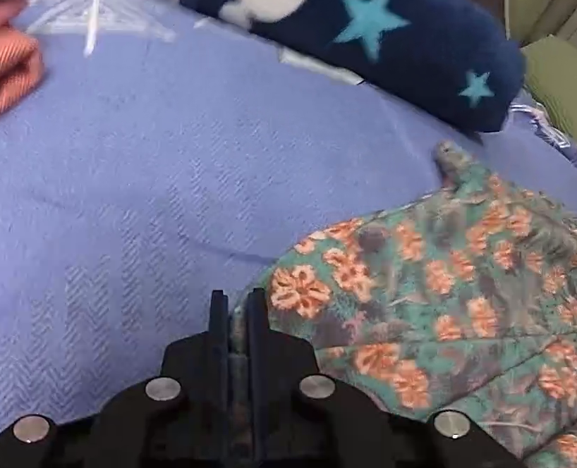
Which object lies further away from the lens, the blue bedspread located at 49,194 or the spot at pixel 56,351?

blue bedspread located at 49,194

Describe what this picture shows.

A dark gripper is at a piece of floral fabric lying on a blue cloth surface, with a dark star-patterned item and other soft things near the edges.

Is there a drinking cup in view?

No, there isn't one.

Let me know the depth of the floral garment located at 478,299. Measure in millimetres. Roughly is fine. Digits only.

187

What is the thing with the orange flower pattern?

It is a piece of green fabric, possibly a garment.

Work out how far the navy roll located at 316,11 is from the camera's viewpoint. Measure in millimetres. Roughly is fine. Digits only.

293

